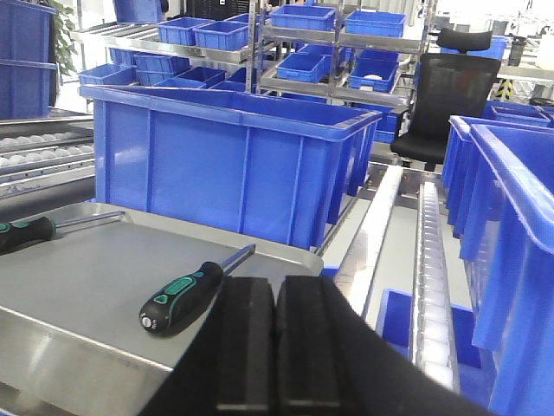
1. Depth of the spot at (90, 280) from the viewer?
411 millimeters
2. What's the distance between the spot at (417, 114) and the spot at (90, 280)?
2812 millimeters
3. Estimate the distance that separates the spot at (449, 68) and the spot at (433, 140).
465 millimeters
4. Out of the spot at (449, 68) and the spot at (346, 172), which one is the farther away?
the spot at (449, 68)
